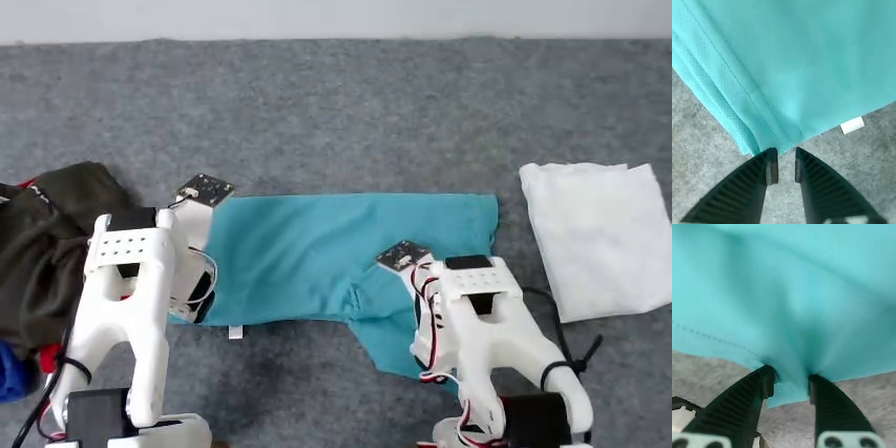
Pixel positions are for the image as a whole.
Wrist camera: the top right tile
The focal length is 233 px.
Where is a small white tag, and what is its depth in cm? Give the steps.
Pixel: (852, 125)
Edges: (841, 129), (863, 120)
Size in pixels = √((863 − 841)² + (129 − 120)²) = 24 px
True size ≈ 1.4 cm
Depth = focal length × true size / size in pixels = 233 × 1.4 / 24 = 13.6 cm
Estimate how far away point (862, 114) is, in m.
0.143
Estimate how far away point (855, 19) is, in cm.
12.1
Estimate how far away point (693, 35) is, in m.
0.115
